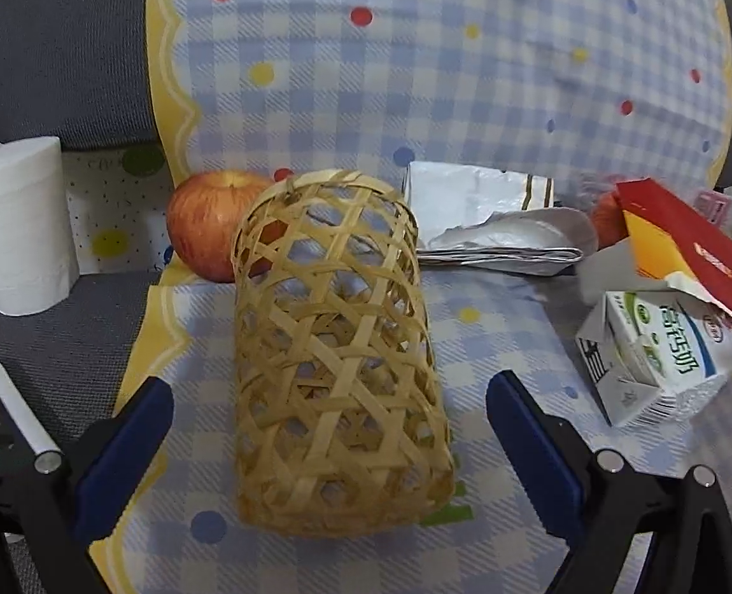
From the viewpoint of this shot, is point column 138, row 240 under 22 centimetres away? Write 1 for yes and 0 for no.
0
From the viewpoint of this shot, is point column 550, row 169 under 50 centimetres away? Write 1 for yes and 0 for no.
1
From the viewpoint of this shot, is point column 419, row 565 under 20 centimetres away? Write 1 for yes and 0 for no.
1
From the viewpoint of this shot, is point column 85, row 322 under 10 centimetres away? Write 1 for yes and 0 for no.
0
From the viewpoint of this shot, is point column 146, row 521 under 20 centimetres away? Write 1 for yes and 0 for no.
1
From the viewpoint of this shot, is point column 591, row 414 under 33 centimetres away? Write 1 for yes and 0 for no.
1
